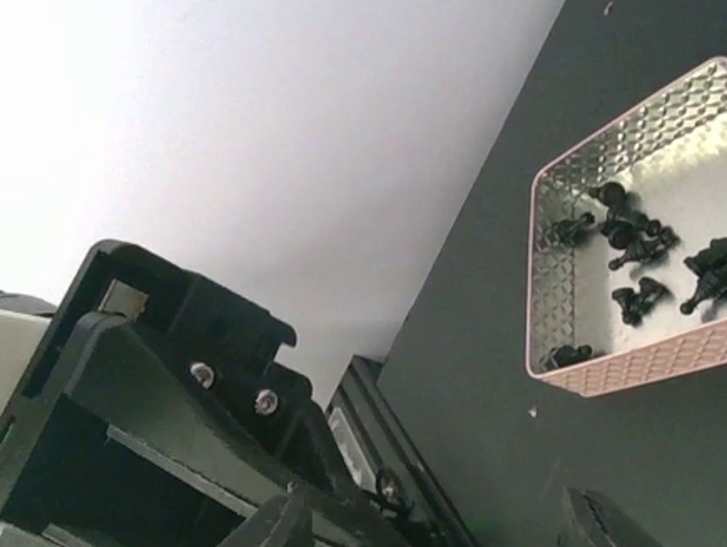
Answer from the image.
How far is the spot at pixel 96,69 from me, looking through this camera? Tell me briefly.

634 mm or so.

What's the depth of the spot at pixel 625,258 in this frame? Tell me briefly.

433 mm.

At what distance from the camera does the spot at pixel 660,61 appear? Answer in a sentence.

The depth is 494 mm.

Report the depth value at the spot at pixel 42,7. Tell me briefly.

Approximately 606 mm.

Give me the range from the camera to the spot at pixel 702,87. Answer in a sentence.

It's 400 mm away.

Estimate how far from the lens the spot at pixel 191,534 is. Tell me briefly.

Close to 163 mm.

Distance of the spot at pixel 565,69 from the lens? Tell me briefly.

Somewhere near 612 mm.

